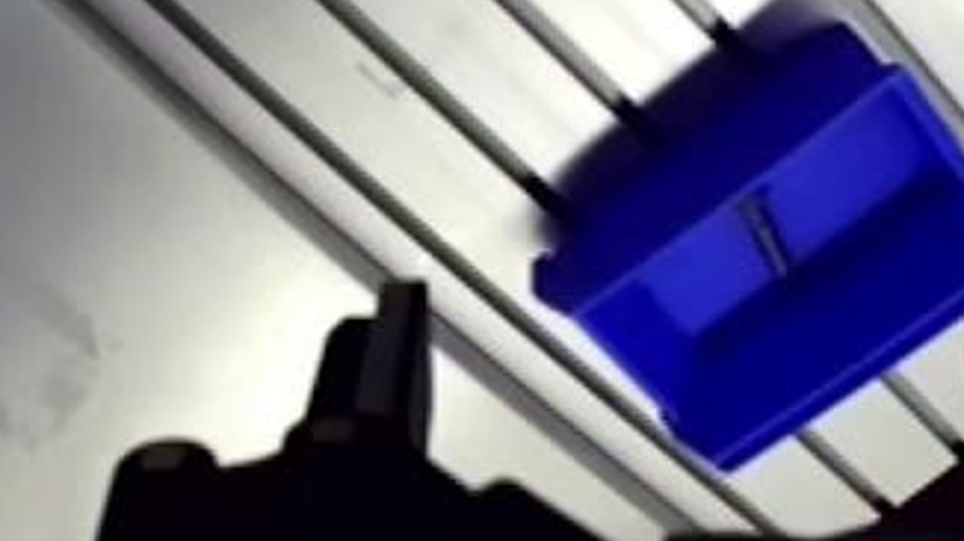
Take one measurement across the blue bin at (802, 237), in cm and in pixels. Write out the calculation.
Real span ≈ 12.0 cm
Opposite edges: (687, 139), (870, 379)
Span in pixels = √((870 − 687)² + (379 − 139)²) = 302 px
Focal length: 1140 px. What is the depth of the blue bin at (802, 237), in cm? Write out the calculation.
Depth = focal length × real span / span in pixels = 1140 × 12.0 / 302 = 45.3 cm
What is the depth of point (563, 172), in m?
0.472
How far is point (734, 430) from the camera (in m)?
0.450
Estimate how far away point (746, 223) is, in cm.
47.2
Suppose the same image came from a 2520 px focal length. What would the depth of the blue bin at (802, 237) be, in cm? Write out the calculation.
Depth = focal length × real span / span in pixels = 2520 × 12.0 / 302 = 100.1 cm
